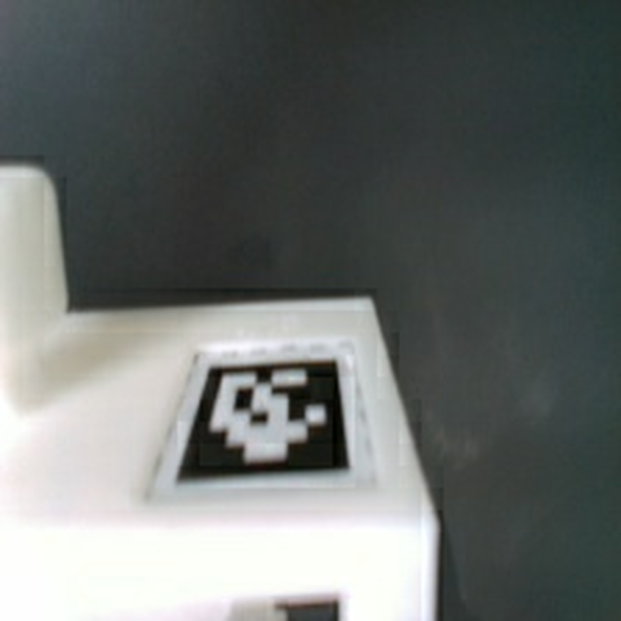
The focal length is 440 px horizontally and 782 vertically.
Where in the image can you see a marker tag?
[264,417]

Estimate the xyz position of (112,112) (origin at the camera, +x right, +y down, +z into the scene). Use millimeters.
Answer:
(-59, -32, 127)

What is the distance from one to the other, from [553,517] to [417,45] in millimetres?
114

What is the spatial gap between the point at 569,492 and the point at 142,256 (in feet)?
0.528

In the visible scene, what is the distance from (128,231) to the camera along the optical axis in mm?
134

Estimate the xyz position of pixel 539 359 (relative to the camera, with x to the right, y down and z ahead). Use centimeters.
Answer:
(7.9, 1.1, 15.6)

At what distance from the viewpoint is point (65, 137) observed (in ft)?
0.418

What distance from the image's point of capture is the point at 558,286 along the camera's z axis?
0.151m

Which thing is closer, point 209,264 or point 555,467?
point 209,264

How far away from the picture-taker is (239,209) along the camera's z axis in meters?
0.136

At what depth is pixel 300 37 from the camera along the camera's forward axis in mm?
129

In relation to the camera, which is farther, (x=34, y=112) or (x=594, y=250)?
(x=594, y=250)

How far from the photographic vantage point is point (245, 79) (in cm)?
12.9

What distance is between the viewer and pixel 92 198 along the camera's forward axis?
131mm

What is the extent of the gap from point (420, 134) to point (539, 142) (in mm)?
39

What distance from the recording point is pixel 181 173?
0.434 ft

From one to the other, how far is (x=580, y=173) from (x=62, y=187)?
0.533 ft
